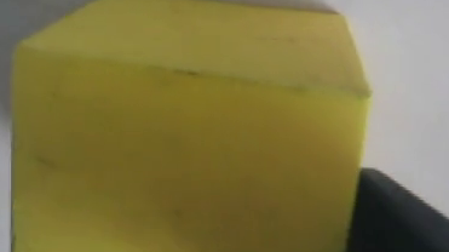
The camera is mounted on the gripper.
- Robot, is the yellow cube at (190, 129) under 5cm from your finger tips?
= yes
